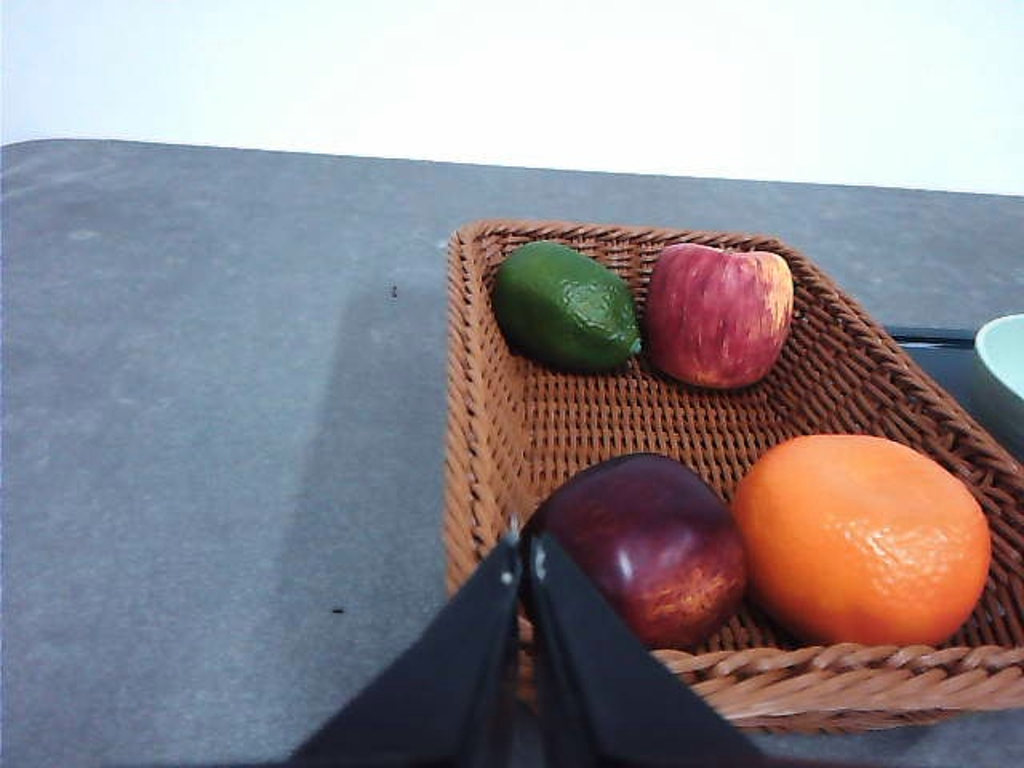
Input: Is the apple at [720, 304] neither right of the centre nor in the exact middle of the photo?
Output: no
Input: If the camera pans left, will the bowl at [997, 392] drift toward the middle of the frame?
Output: no
Input: If the image were rotated by two quarter turns, would the apple sit on the left or right?
Output: left
